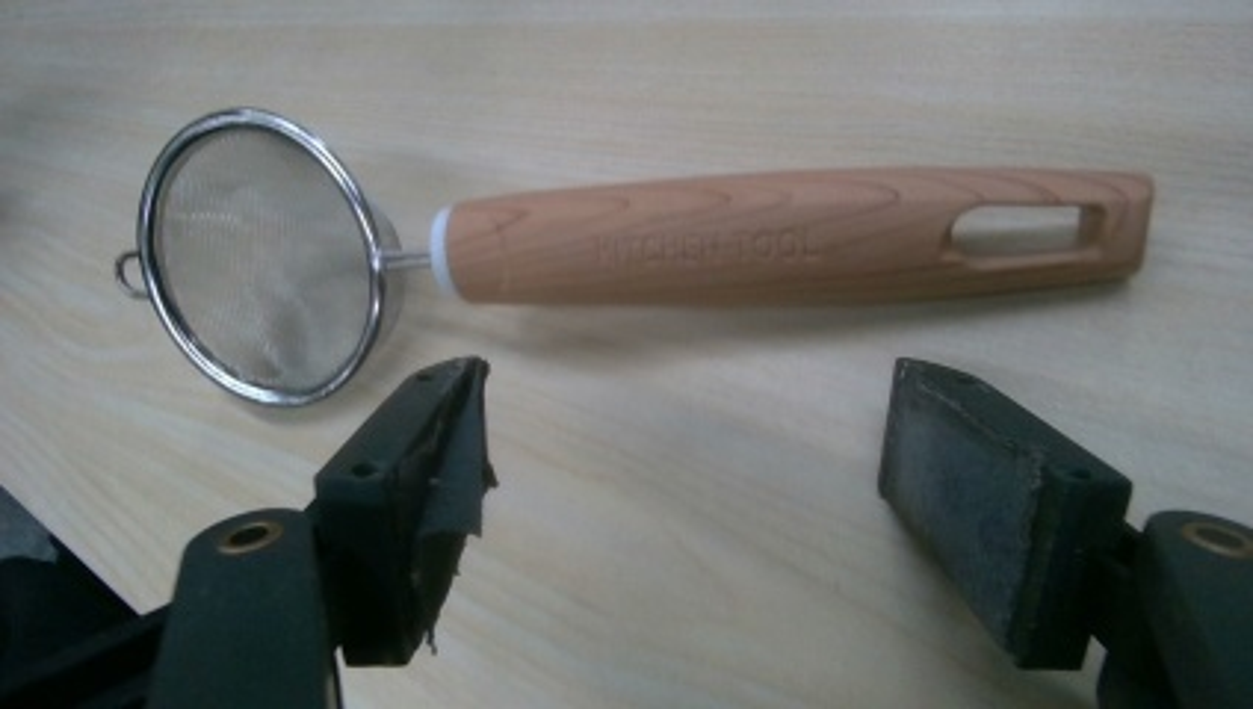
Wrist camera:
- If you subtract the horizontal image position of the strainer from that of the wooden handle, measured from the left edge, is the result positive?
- Yes.
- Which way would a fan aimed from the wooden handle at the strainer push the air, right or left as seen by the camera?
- Left.
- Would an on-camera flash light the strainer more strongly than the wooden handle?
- No.
